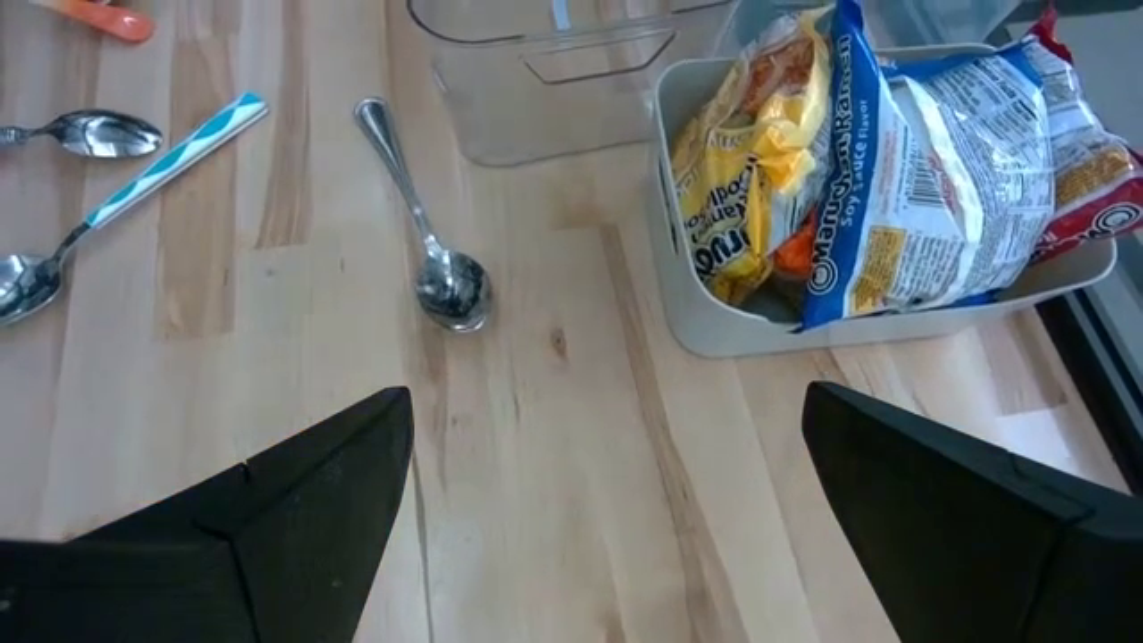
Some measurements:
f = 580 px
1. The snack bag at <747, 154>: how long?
0.10 m.
